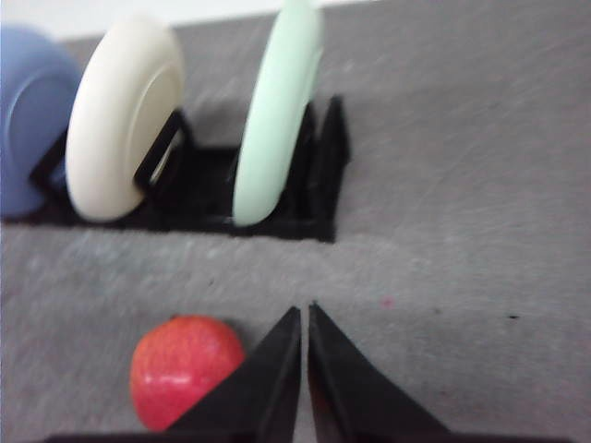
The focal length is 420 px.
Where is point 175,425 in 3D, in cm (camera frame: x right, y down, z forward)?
(-2.1, 3.4, 7.0)

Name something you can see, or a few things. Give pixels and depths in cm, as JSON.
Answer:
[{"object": "pomegranate", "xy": [185, 380], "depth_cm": 25.8}, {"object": "black rack", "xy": [323, 185], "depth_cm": 35.0}, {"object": "blue plate", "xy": [29, 120], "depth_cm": 40.6}, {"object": "white plate", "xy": [125, 129], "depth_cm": 33.8}, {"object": "grey table", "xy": [479, 276], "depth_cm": 33.7}, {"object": "pale green plate", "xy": [275, 116], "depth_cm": 27.2}]

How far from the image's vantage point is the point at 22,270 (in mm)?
447

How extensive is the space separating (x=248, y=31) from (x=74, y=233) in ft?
1.403

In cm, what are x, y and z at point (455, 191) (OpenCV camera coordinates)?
(14.4, -2.7, 39.5)

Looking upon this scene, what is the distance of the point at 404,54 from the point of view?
0.552 m

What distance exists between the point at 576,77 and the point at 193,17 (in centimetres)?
62.9

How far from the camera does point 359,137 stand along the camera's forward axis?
47.1cm

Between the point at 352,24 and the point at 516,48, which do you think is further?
the point at 352,24

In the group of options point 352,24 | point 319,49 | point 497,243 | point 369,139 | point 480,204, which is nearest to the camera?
point 319,49

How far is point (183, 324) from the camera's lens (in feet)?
0.940

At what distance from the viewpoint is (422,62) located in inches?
21.01

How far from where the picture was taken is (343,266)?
1.210 ft

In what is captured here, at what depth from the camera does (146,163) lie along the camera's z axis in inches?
15.45

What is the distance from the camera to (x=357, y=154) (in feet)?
1.491

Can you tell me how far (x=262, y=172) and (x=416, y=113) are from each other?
259mm

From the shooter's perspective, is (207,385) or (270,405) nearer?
(270,405)

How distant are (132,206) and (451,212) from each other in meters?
0.302
